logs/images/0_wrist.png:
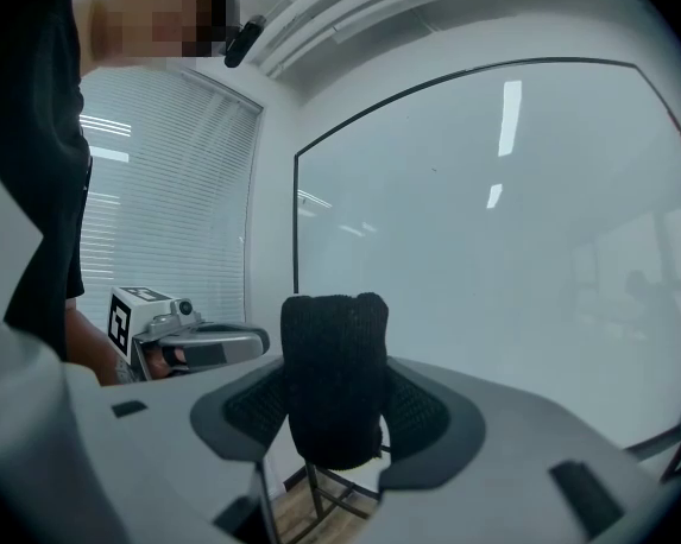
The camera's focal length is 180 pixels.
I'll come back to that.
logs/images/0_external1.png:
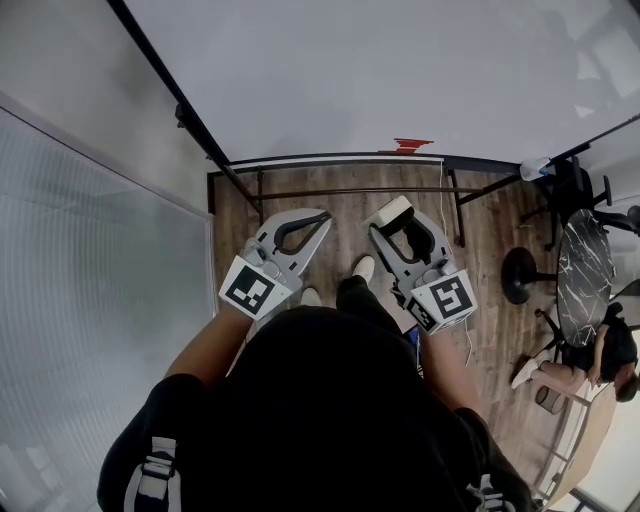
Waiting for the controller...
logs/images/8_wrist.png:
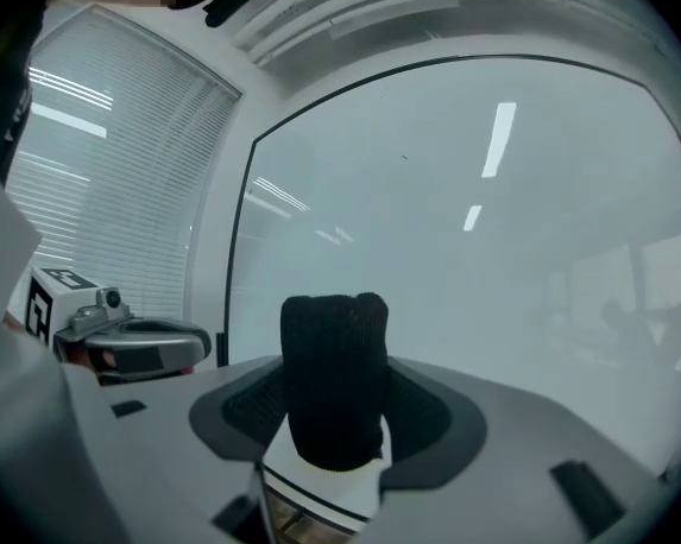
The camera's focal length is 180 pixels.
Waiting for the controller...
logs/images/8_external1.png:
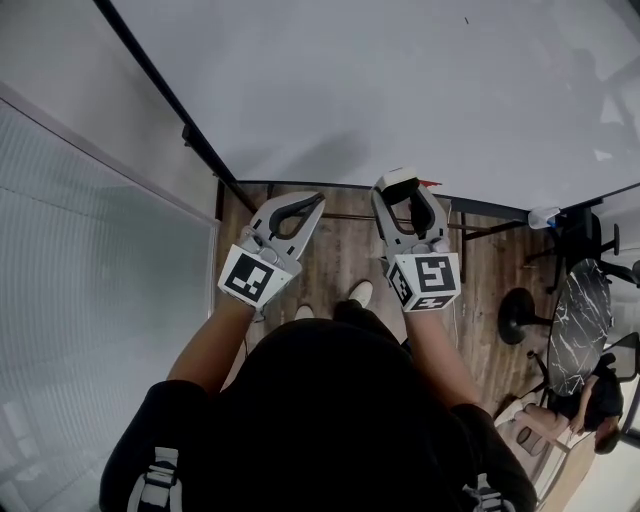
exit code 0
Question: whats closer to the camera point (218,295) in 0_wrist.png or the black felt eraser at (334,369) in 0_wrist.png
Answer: It looks like the black felt eraser at (334,369) in 0_wrist.png is nearer.

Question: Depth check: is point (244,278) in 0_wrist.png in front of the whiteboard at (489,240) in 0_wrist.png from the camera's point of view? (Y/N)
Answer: N.

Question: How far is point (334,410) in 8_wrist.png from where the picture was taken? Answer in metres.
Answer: Close to 0.075 m.

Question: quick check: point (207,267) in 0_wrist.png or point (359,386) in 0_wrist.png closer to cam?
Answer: That's point (359,386) in 0_wrist.png.

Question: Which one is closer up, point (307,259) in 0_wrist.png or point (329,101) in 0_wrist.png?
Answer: Going with point (307,259) in 0_wrist.png.

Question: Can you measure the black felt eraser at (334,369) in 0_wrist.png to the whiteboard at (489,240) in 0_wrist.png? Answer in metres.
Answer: Roughly 0.337 m in a straight line.

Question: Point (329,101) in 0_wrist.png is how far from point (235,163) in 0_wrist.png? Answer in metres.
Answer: Straight line: 0.792 m.

